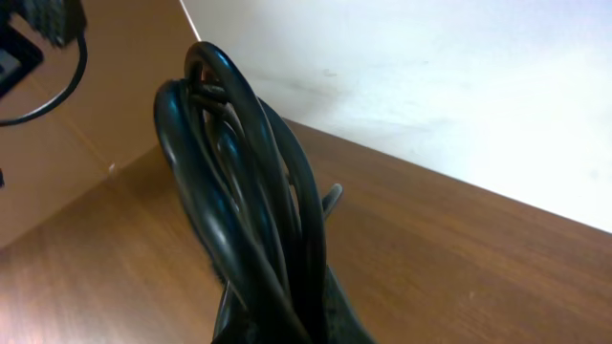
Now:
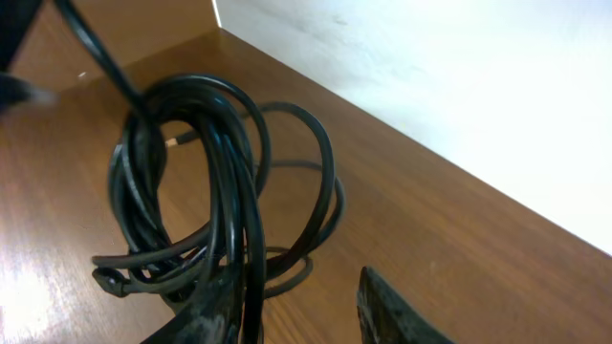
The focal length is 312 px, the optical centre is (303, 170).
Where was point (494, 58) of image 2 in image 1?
[480, 81]
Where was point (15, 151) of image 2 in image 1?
[61, 249]
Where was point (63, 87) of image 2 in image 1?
[96, 181]
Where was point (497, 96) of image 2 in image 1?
[493, 114]
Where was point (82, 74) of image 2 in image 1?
[112, 165]
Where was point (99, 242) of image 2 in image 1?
[146, 322]
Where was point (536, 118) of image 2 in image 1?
[538, 128]
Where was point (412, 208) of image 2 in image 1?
[438, 238]
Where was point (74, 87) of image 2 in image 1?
[105, 179]
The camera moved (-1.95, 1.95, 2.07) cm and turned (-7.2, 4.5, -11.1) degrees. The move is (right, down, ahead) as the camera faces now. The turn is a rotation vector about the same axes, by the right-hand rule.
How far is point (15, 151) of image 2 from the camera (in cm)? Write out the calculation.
In image 1: (61, 249)
Lens distortion: small
With the camera's turn undone = (61, 249) rotated by (7.2, -4.5, 11.1) degrees = (16, 160)
Parallax in y = 160 - 151 = 9 px, too small to triangulate
Estimated depth ≈ 66.4 cm
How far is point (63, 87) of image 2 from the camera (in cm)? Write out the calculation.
In image 1: (96, 181)
Lens distortion: small
With the camera's turn undone = (96, 181) rotated by (7.2, -4.5, 11.1) degrees = (62, 96)
Parallax in y = 96 - 87 = 9 px, too small to triangulate
Estimated depth ≈ 80.6 cm
